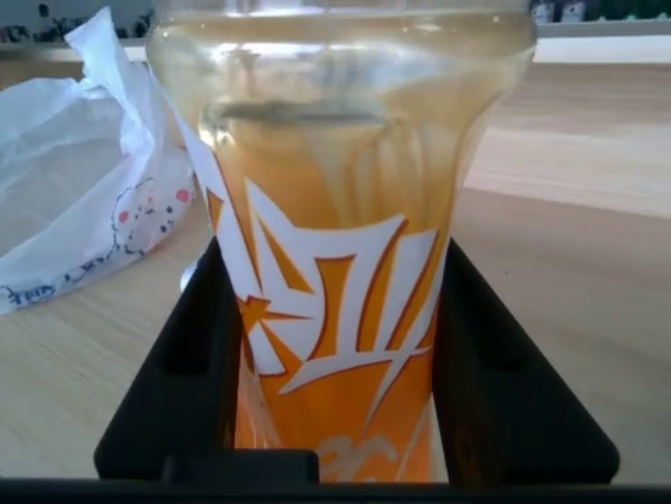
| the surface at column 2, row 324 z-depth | 39 cm |
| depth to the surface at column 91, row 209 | 39 cm |
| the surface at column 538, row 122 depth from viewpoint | 48 cm |
